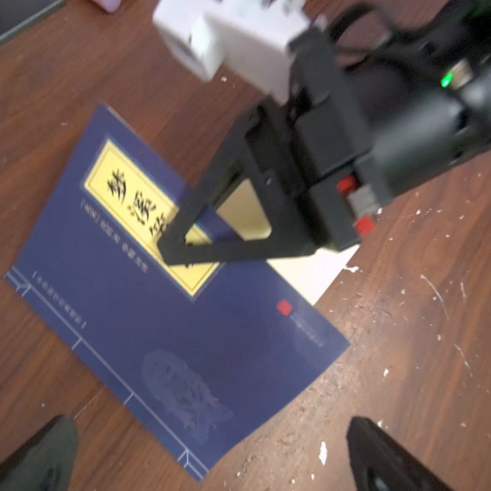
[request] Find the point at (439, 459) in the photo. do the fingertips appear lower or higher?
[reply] Higher
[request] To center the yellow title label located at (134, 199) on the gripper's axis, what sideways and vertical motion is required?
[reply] 4.5 centimeters to the left / 4.4 centimeters up
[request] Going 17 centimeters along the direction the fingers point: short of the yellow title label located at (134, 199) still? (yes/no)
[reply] No
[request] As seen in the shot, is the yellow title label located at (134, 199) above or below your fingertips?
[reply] Above
